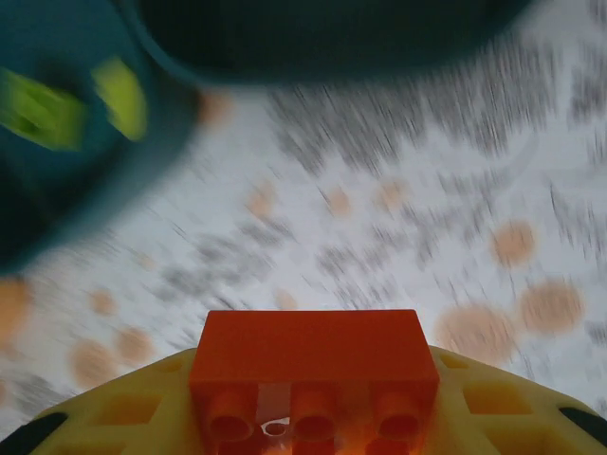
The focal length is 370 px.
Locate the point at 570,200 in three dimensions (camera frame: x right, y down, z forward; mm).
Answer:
(130, -13, 180)

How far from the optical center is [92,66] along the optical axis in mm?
227

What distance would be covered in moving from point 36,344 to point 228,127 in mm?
226

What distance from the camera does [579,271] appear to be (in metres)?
0.184

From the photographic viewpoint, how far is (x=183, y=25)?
0.172 metres

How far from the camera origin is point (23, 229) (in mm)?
231

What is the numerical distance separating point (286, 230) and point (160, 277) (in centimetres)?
9.3

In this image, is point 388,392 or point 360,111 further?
point 360,111

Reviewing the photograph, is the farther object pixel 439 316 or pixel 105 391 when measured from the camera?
pixel 439 316

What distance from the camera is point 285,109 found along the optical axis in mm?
206

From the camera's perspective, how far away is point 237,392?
0.228 ft

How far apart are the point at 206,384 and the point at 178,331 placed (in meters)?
0.191

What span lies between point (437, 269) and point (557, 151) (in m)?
0.082

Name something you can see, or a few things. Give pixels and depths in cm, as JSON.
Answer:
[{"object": "orange-red brick", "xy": [313, 364], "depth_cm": 7.1}]

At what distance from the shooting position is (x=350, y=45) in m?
0.191

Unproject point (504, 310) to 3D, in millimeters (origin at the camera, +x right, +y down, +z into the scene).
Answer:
(105, 44, 195)

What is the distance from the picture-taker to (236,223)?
224 mm
